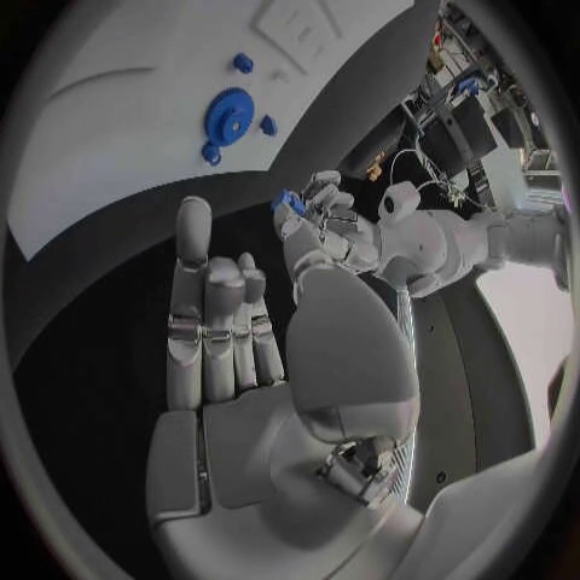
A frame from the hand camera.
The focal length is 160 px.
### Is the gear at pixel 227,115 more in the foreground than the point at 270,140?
Yes.

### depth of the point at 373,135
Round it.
91 centimeters.

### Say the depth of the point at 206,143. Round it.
Roughly 15 centimeters.

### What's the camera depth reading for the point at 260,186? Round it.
Maybe 34 centimeters.

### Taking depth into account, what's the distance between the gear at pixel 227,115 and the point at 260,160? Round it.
14 centimeters or so.

